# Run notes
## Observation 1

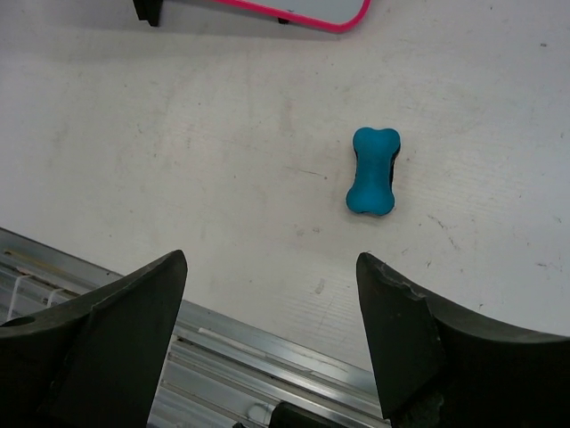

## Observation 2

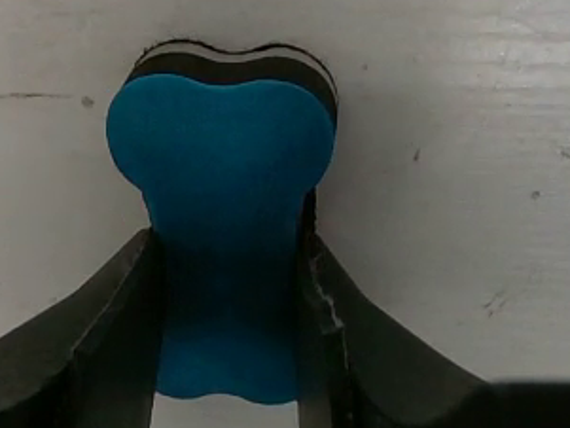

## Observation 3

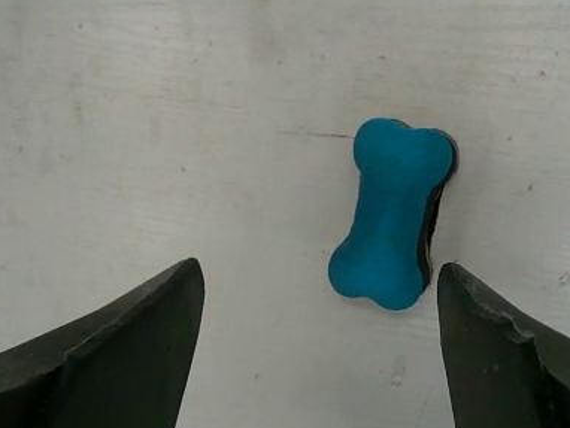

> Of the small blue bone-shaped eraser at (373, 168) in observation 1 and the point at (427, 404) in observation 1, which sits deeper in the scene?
The small blue bone-shaped eraser at (373, 168) in observation 1
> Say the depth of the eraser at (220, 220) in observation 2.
13 cm
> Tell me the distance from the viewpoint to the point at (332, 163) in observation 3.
25 cm
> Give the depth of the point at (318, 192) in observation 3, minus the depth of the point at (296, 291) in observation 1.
-7 cm
